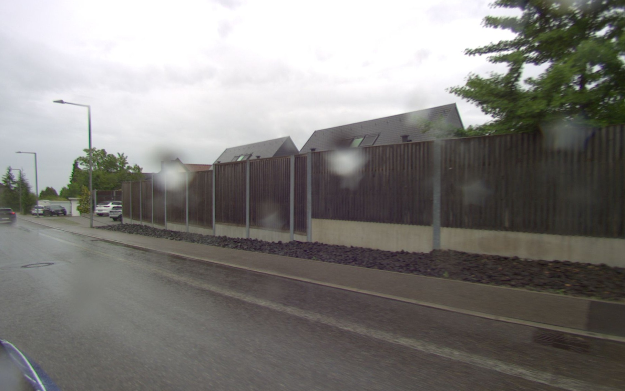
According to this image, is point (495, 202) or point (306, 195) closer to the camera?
point (495, 202)

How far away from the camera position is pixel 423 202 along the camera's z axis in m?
8.29

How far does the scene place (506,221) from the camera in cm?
721

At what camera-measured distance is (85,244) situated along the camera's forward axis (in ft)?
44.6

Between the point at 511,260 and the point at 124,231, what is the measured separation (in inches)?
718

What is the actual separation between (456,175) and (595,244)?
2.72 m

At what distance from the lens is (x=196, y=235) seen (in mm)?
14676

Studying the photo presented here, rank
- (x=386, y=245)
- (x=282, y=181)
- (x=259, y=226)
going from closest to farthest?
(x=386, y=245) → (x=282, y=181) → (x=259, y=226)

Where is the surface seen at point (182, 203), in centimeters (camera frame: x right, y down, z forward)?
(-632, 36, 1654)

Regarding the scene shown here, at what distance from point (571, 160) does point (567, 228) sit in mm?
1233

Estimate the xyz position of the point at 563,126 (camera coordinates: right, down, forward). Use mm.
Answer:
(4749, -1267, 6632)

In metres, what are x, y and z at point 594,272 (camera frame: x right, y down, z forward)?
(4.95, 1.32, 6.14)

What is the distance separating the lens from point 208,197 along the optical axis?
1481 cm

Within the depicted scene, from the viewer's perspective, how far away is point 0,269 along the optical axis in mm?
8157

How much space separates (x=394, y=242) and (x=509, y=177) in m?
2.97

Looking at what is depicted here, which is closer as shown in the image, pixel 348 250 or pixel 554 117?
pixel 554 117

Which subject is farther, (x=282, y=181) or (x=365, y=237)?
(x=282, y=181)

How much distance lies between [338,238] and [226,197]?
5932mm

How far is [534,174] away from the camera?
6951 millimetres

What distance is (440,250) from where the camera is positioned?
789cm

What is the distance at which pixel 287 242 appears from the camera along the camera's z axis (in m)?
11.1

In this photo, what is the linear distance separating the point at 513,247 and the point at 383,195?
3.06 m

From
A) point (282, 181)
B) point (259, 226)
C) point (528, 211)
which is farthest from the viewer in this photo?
point (259, 226)
